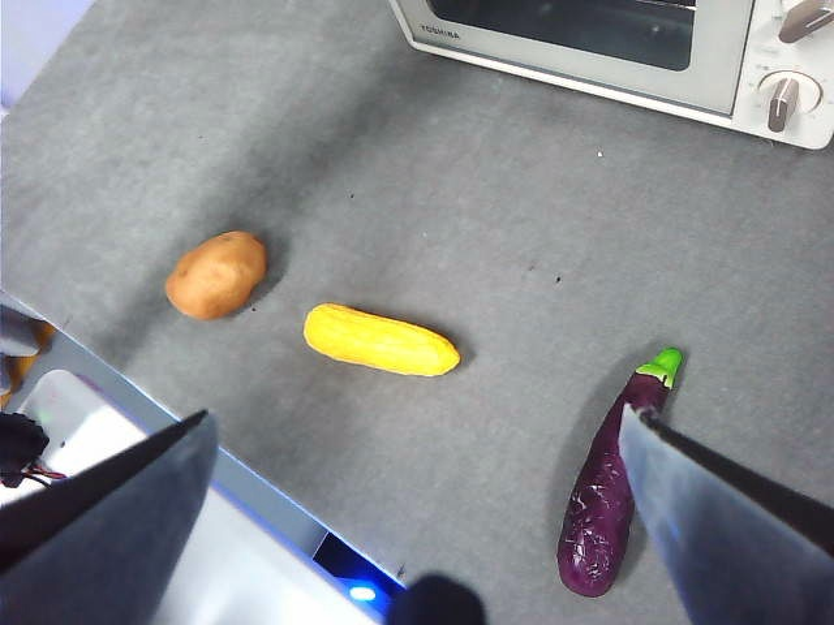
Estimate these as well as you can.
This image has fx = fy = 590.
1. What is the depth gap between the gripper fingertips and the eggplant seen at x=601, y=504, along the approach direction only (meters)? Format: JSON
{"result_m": 0.197}
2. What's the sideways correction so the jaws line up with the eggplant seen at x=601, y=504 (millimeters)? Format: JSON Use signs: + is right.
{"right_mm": 109}
